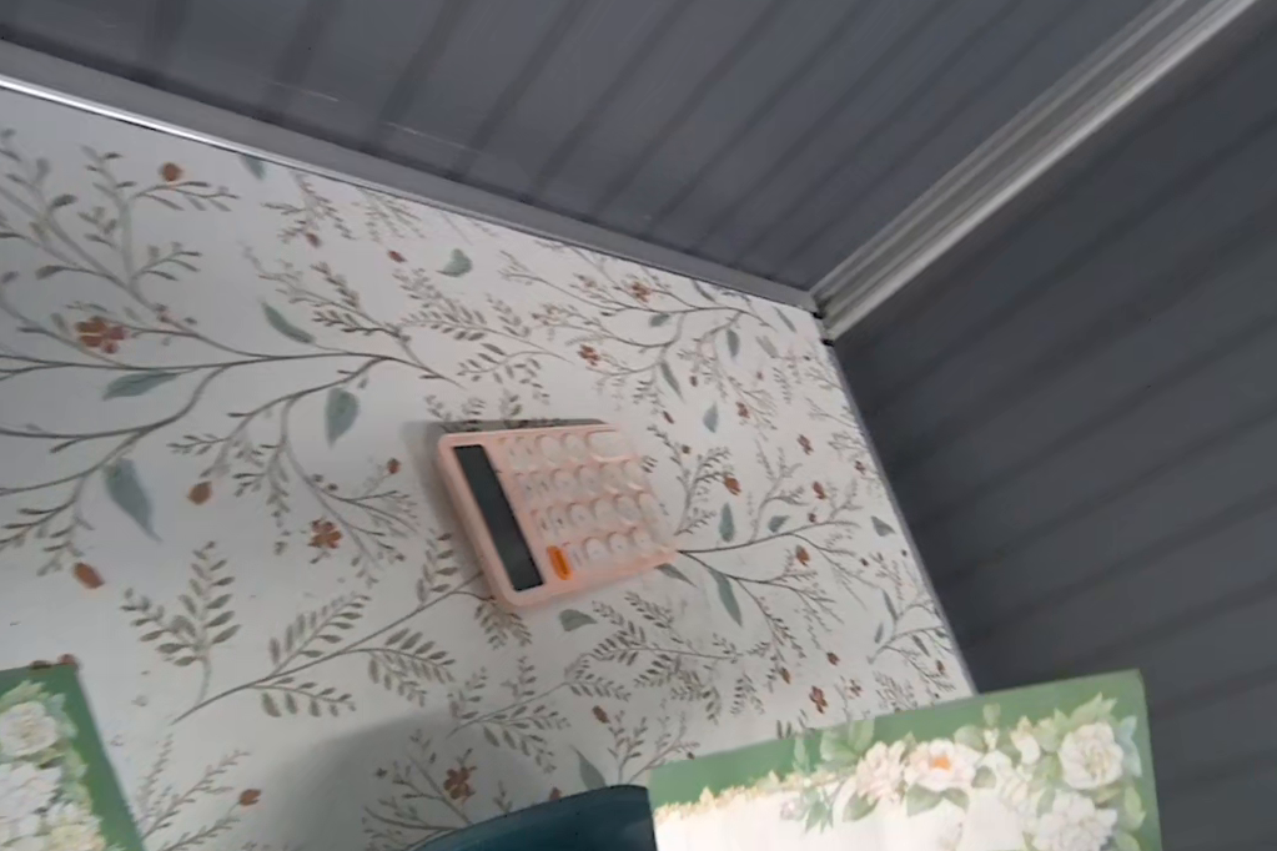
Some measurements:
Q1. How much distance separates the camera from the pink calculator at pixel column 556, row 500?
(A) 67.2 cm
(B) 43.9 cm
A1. (B) 43.9 cm

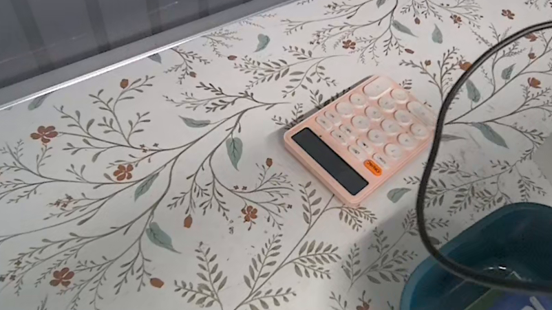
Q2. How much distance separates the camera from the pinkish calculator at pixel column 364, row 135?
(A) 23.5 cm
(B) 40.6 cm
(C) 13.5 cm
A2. (B) 40.6 cm

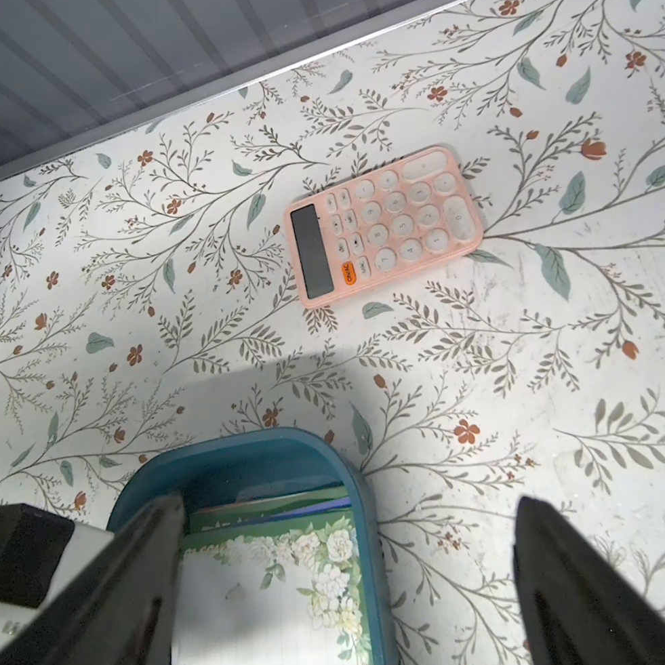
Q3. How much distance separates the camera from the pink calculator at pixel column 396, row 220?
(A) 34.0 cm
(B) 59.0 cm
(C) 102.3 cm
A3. (A) 34.0 cm

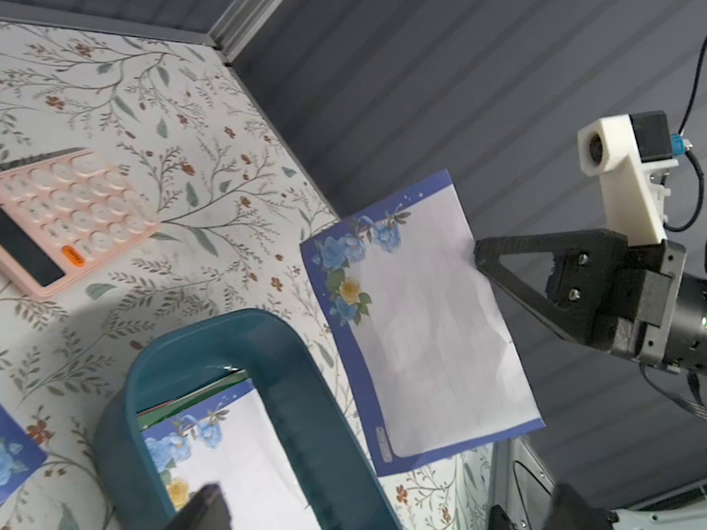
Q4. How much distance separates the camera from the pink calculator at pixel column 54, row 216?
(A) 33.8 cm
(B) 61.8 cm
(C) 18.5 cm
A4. (A) 33.8 cm

